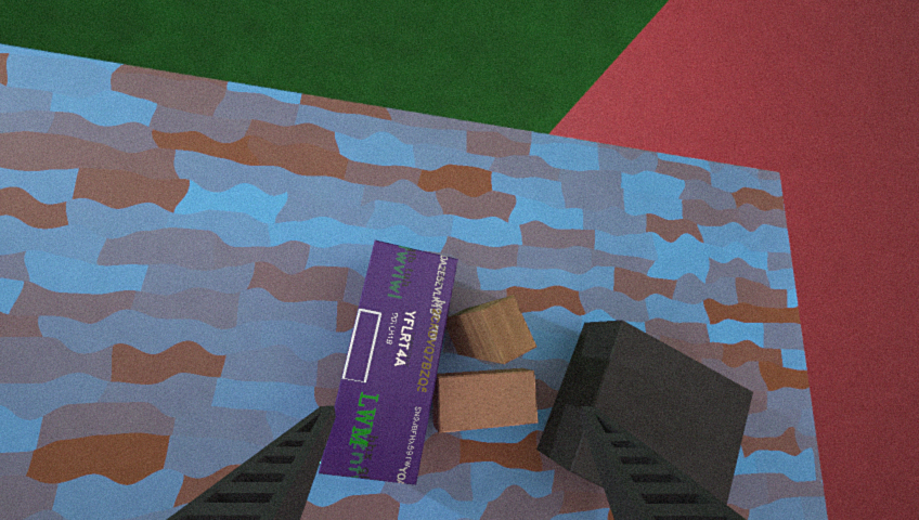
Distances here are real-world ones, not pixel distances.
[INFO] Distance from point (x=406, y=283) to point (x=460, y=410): 7.9 cm
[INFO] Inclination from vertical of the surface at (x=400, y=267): 90 deg
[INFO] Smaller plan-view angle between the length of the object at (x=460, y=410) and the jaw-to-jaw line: 3 deg
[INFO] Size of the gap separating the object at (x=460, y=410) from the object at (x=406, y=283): 0.6 cm
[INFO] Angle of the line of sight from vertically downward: 17 deg
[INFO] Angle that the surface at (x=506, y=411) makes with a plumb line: 90 deg
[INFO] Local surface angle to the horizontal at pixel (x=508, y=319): 0 deg
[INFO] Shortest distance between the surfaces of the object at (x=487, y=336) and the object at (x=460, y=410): 1.0 cm
